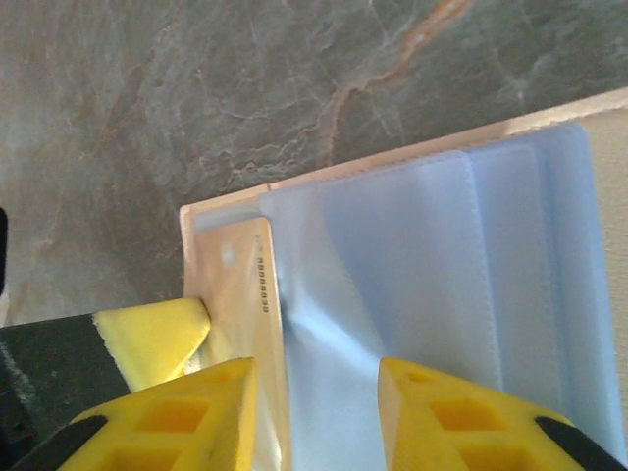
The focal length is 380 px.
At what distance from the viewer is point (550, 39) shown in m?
0.075

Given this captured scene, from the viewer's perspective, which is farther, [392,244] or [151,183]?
[151,183]

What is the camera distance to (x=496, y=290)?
84 mm

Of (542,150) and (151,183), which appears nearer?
(542,150)

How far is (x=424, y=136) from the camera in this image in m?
0.094

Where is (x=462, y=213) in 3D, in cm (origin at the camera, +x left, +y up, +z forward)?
(-3.3, 0.4, 8.7)

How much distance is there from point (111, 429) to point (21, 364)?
0.084 m

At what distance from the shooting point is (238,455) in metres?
0.075

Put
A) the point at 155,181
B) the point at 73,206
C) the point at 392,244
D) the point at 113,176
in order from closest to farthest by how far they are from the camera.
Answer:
the point at 392,244 → the point at 155,181 → the point at 113,176 → the point at 73,206

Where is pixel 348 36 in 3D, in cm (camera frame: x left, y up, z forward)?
(-0.8, 5.4, 10.5)

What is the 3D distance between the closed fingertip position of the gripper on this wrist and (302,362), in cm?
3.3

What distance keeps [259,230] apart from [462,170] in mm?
70

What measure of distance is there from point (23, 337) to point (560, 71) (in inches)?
6.47

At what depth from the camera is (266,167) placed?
0.434 ft

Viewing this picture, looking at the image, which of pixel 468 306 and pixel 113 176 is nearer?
pixel 468 306

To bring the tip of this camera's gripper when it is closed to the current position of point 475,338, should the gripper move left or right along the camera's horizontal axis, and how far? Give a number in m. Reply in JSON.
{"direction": "right", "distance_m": 0.036}

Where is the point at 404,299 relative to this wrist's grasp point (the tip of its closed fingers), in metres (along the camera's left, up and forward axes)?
(-0.022, 0.018, 0.006)

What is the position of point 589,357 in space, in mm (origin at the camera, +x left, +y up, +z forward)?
(-54, -25, 75)

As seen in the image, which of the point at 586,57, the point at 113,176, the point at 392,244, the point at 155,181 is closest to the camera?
the point at 586,57

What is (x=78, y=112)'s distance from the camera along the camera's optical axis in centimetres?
24.1

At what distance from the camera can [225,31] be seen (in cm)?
13.9

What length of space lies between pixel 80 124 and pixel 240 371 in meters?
0.229

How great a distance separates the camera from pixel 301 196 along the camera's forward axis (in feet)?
0.392

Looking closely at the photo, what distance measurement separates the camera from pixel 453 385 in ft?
0.247

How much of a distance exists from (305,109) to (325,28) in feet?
0.076

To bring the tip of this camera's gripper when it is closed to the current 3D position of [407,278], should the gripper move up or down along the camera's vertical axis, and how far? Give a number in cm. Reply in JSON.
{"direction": "up", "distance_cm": 2.4}
